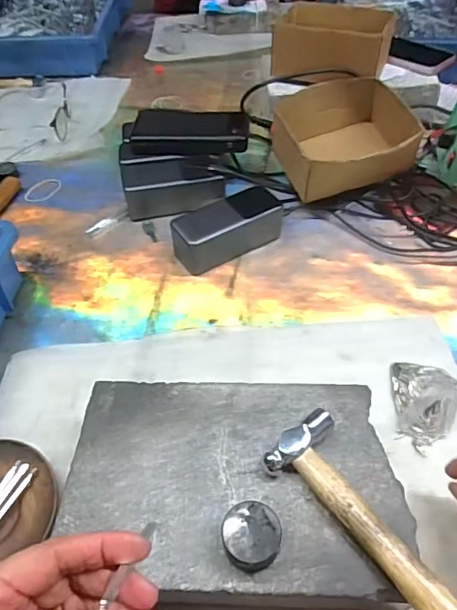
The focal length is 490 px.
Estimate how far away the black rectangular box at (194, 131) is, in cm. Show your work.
Edge pixels: (123, 131), (249, 131)
Real size: about 16.9 cm
Size in the image = 249 - 123 = 126 px
Depth = focal length * real size / size in the image = 490 * 16.9 / 126 = 65.7 cm
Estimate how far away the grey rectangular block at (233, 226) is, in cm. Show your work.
Edge pixels: (173, 253), (282, 204)
Real size: about 14.1 cm
Size in the image = sqrt((282 - 173)^2 + (253 - 204)^2) = 120 px
Depth = focal length * real size / size in the image = 490 * 14.1 / 120 = 57.6 cm
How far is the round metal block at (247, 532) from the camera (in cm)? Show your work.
Edge pixels: (250, 500), (250, 573)
Real size: about 4.8 cm
Size in the image = 573 - 500 = 73 px
Depth = focal length * real size / size in the image = 490 * 4.8 / 73 = 32.2 cm
